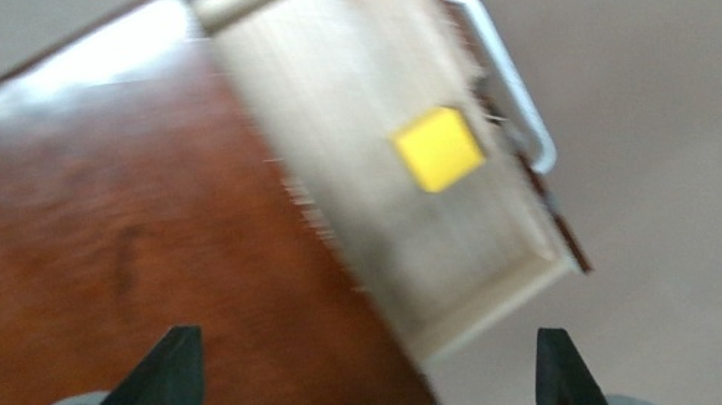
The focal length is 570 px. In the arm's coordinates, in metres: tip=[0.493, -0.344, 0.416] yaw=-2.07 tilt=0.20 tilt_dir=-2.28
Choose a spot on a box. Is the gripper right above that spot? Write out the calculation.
Box: at (109, 225)
Going straight down, the gripper lands at: (318, 155)
Gap right in the picture ≈ -0.133 m
Gap up in the picture ≈ -0.019 m
Picture right, in the arm's axes = (cos(yaw), sin(yaw)) = (cos(-2.07), sin(-2.07)) = (-0.479, -0.878)
Picture up, in the arm's axes = (-sin(yaw), cos(yaw)) = (0.878, -0.479)
Move = gap right · picture right + gap up · picture up = -0.133 · (-0.479, -0.878) + (-0.019) · (0.878, -0.479) = (0.047, 0.126) m
Target = tip + move = (0.493, -0.344) + (0.047, 0.126) = (0.540, -0.218) m
Distance to move = √(0.047² + 0.126²) = 0.134 m
Lined up (within 0.02 m)? 0.134 ≥ 0.02, so no
